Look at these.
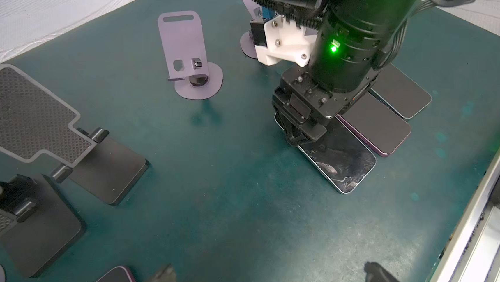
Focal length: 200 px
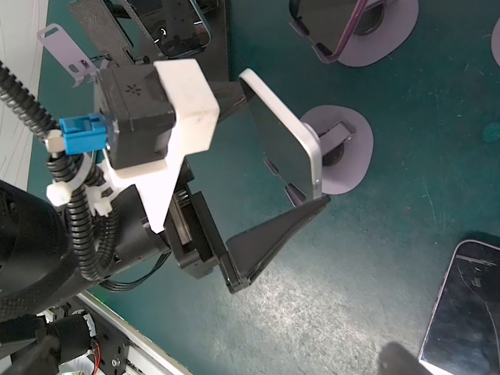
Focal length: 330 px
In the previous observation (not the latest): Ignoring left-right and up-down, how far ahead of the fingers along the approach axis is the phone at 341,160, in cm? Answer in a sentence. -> Along the tool axis, the phone at 341,160 sits beyond the tool tip by 19.4 cm.
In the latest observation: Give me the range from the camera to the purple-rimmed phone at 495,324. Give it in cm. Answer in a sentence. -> The purple-rimmed phone at 495,324 appears at a camera distance of 25.4 cm.
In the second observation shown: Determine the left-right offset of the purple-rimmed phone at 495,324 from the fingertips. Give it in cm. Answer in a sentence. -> The lateral shift required before the jaws line up with the purple-rimmed phone at 495,324 is 21.5 cm to the right.
